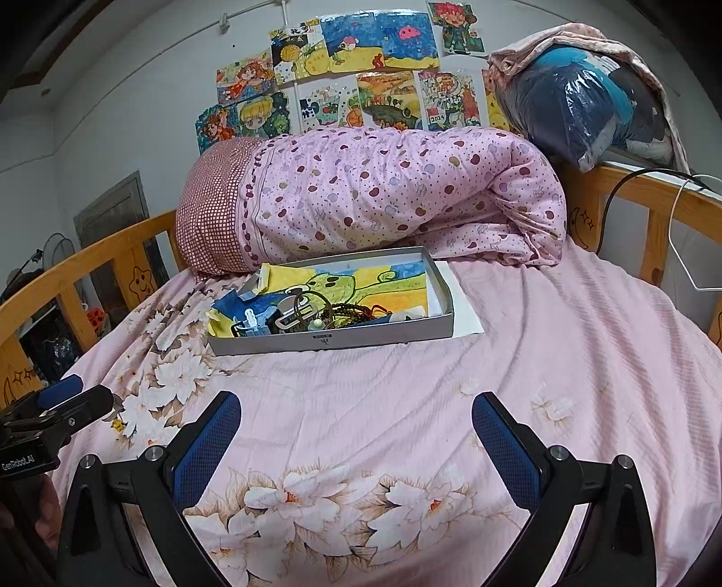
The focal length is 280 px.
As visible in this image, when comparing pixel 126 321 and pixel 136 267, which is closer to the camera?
pixel 126 321

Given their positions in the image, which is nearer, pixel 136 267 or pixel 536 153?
pixel 536 153

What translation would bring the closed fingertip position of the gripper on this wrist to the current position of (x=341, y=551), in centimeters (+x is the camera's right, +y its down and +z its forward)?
(-1.1, 12.5, 0.9)

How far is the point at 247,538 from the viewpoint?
146 mm

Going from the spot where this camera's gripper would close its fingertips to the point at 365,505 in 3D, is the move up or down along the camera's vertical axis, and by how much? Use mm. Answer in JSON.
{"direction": "down", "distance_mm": 105}

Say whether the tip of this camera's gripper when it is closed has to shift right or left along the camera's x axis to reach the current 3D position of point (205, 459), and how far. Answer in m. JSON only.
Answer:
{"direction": "left", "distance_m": 0.051}

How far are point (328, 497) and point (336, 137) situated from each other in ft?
2.235

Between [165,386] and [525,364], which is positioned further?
[165,386]

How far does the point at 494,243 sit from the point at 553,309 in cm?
20.3

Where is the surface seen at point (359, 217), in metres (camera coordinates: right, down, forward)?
(0.007, -0.177, 0.487)

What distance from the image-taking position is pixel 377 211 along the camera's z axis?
0.476 metres

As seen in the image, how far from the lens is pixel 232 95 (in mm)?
905

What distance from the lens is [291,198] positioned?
0.520 meters

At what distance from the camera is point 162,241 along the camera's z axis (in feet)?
4.283

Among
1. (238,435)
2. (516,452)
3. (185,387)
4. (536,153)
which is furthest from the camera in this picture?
(536,153)

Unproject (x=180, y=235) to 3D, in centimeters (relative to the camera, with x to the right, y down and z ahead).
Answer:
(-45.4, -20.4, 59.5)

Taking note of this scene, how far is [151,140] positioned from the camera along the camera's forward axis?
981 mm

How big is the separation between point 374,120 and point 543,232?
943 millimetres

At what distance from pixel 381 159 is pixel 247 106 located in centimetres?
97.4

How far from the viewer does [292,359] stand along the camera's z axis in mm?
345

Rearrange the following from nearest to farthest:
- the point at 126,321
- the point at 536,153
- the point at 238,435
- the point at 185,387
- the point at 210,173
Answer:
the point at 238,435 < the point at 185,387 < the point at 536,153 < the point at 126,321 < the point at 210,173

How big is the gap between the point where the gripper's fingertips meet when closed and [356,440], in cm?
12.4

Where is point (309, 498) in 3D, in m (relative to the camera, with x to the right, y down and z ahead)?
(-0.036, 0.143, 0.180)

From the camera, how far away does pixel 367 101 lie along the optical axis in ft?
3.095

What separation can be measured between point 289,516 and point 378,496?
2.75 inches

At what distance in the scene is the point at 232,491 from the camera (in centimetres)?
18.6

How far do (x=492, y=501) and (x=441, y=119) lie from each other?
131.9 cm
